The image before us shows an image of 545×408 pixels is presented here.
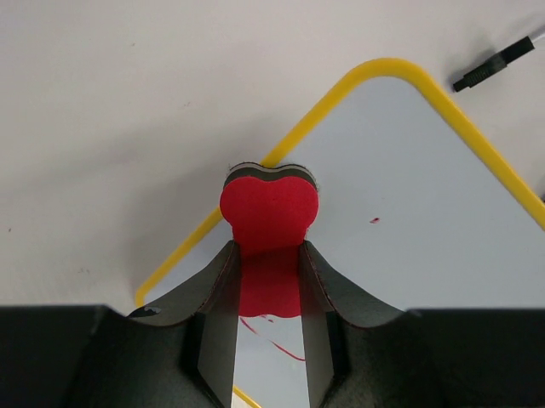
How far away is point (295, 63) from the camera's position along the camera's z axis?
0.263 metres

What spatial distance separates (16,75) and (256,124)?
0.159 metres

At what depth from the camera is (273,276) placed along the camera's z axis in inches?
5.59

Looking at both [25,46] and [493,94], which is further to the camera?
[493,94]

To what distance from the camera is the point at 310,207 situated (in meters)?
0.129

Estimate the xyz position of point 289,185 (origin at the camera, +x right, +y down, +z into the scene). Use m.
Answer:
(0.006, -0.009, 0.127)

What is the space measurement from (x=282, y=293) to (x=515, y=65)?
1.117 ft

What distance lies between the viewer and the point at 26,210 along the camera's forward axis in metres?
0.207

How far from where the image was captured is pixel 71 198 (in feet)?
0.702

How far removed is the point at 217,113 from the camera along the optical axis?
244mm

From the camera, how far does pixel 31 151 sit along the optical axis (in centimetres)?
21.0

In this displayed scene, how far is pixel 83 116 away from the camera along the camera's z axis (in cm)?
22.0

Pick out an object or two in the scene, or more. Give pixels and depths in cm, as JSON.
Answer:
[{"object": "red eraser", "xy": [268, 208], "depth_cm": 12.9}]

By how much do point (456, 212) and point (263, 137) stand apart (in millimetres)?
148

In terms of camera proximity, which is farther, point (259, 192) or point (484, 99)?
point (484, 99)

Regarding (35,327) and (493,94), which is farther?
(493,94)

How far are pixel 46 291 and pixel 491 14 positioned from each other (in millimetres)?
442

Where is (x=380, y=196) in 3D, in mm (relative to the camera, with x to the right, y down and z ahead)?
(45, -5, 141)
